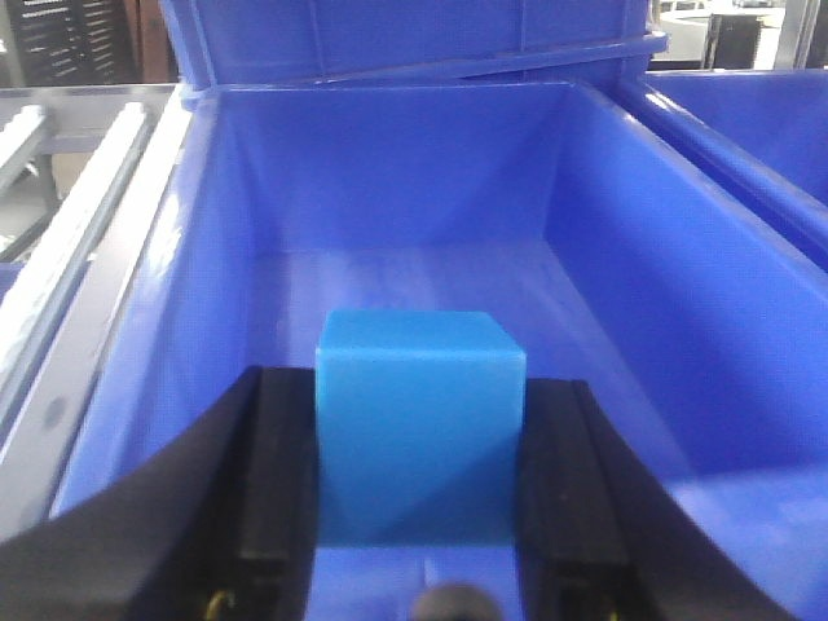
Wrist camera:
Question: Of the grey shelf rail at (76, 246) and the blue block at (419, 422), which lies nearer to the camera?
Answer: the blue block

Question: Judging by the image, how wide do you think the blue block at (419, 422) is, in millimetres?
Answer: ~32mm

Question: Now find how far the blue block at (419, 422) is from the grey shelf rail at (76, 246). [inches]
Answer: ~27.6in

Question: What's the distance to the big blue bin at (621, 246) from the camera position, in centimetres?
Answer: ~52.4cm

